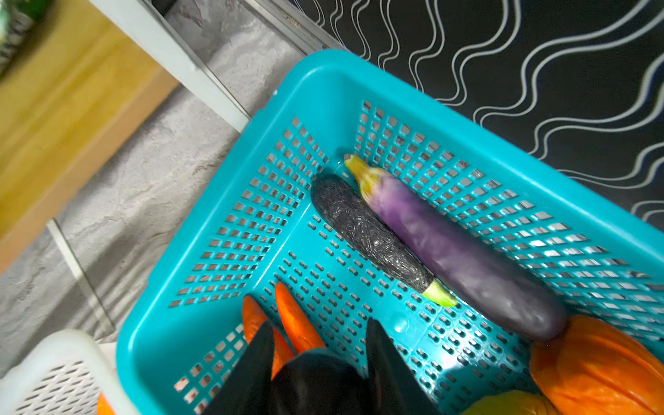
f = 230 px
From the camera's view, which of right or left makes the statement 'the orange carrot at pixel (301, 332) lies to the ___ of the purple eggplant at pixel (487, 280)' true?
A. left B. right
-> A.
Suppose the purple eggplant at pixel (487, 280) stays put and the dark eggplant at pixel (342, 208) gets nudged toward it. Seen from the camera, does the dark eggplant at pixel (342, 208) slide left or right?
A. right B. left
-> A.
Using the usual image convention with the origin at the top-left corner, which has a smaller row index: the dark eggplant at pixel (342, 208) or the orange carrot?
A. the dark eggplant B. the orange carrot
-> A.
